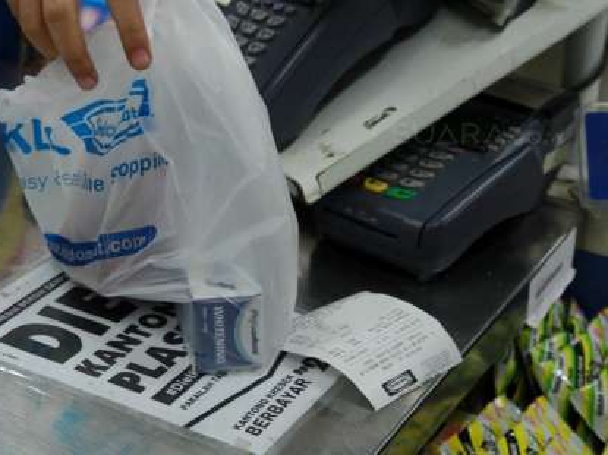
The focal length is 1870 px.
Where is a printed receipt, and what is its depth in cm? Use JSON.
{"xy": [375, 344], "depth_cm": 118.5}
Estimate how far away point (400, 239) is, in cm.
126.3
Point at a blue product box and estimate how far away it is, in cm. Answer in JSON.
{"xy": [224, 325], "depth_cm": 114.9}
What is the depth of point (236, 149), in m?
1.13
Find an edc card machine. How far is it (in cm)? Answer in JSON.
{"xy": [450, 183], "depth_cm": 128.5}
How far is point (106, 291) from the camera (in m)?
1.21
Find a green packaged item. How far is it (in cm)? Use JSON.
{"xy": [566, 370], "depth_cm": 133.3}
